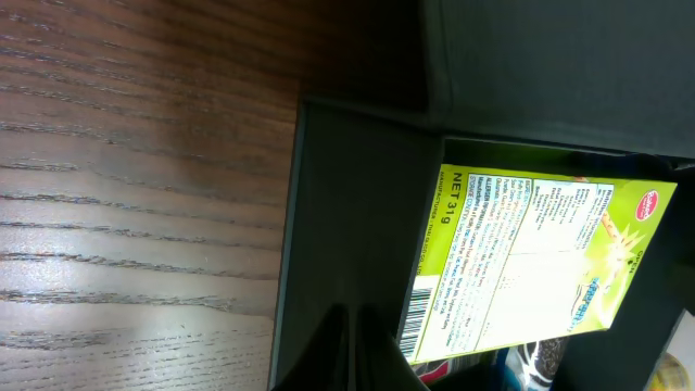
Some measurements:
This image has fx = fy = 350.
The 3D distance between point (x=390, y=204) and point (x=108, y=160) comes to 0.096 m.
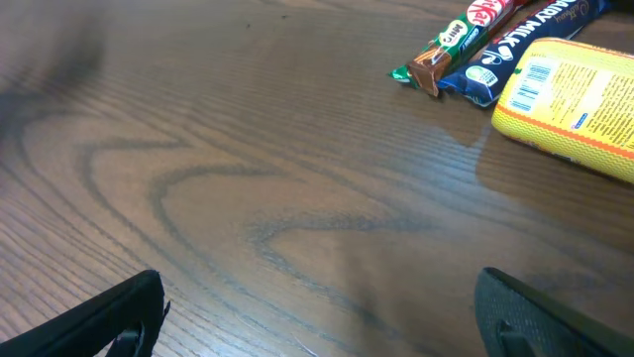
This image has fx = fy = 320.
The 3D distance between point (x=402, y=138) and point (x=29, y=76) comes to 0.422 m.
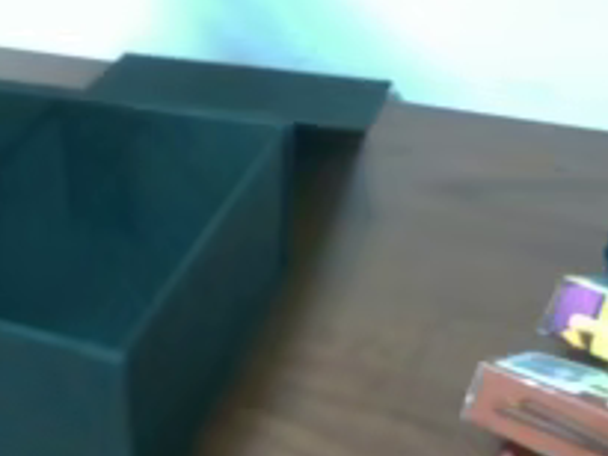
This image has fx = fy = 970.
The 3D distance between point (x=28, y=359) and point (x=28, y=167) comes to 0.204 m.
